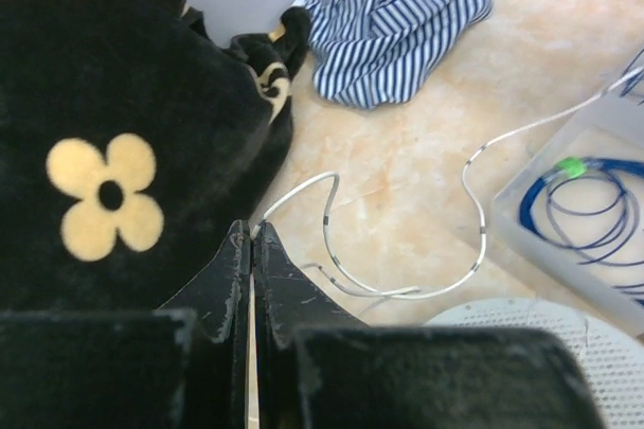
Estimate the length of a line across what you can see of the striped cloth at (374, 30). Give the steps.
Real size ≈ 21.0 cm
Edges: (311, 46), (491, 2)
Size in pixels = √((491 - 311)² + (46 - 2)²) = 185 px
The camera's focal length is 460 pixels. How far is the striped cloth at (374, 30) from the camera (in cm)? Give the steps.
Distance from the camera = focal length × real size / size in pixels = 460 × 21.0 / 185 = 52.2 cm
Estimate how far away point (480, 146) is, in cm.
46.7
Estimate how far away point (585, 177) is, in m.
0.407
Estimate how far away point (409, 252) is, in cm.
44.7
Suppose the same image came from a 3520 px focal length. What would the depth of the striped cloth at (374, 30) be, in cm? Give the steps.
Distance from the camera = focal length × real size / size in pixels = 3520 × 21.0 / 185 = 399.6 cm
